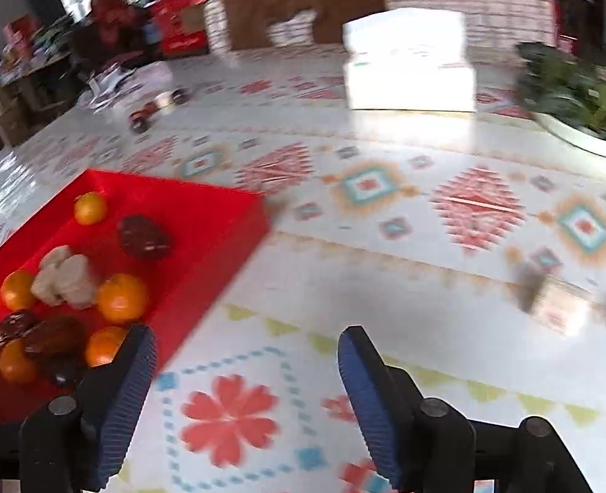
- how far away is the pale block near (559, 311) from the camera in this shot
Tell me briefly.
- That's 0.5 feet.
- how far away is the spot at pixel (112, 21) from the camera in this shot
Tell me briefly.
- That's 8.8 feet.
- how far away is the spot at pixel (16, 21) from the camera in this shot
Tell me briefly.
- That's 8.8 feet.
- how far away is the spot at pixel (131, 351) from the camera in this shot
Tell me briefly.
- That's 0.3 feet.
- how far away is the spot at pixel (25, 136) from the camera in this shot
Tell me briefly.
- That's 10.3 feet.
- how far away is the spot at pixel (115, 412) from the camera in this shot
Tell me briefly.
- That's 0.2 feet.
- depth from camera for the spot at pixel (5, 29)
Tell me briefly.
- That's 8.7 feet.
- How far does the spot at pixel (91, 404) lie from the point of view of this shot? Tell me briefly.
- It's roughly 0.2 feet from the lens.
